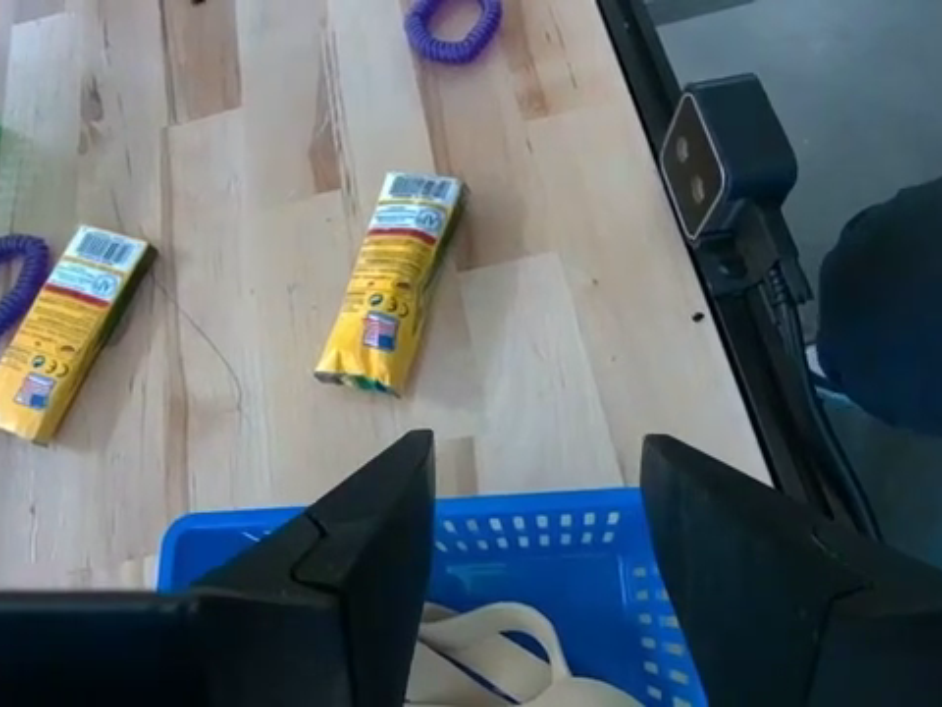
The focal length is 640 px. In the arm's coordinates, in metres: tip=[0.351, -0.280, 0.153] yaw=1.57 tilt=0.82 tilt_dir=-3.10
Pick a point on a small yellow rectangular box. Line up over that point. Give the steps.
Small yellow rectangular box: pixel (22, 403)
Going straight down, the gripper lands at: (524, 577)
Error right in the image ≈ -0.201 m
Error up in the image ≈ 0.067 m
Image right, in the arm's axes = (cos(yaw), sin(yaw)) = (cos(1.57), sin(1.57)) = (0.001, 1.000)
Image up, in the arm's axes = (-sin(yaw), cos(yaw)) = (-1.000, 0.001)
Move = error right · image right + error up · image up = -0.201 · (0.001, 1.000) + 0.067 · (-1.000, 0.001) = (-0.067, -0.201) m
New position = tip + move = (0.351, -0.280) + (-0.067, -0.201) = (0.284, -0.481) m
Length of the move = √((-0.067)² + (-0.201)²) = 0.212 m
Lined up before moving (within 0.02 m)? 0.212 ≥ 0.02, so no
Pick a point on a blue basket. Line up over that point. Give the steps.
Blue basket: pixel (548, 550)
Going straight down, the gripper lands at: (524, 577)
Error right in the image ≈ 0.009 m
Error up in the image ≈ 0.008 m
Image right, in the arm's axes = (cos(yaw), sin(yaw)) = (cos(1.57), sin(1.57)) = (0.001, 1.000)
Image up, in the arm's axes = (-sin(yaw), cos(yaw)) = (-1.000, 0.001)
Move = error right · image right + error up · image up = 0.009 · (0.001, 1.000) + 0.008 · (-1.000, 0.001) = (-0.008, 0.009) m
New position = tip + move = (0.351, -0.280) + (-0.008, 0.009) = (0.343, -0.271) m
Length of the move = √((-0.008)² + 0.009²) = 0.012 m
Lined up before moving (within 0.02 m)? 0.012 < 0.02, so yes
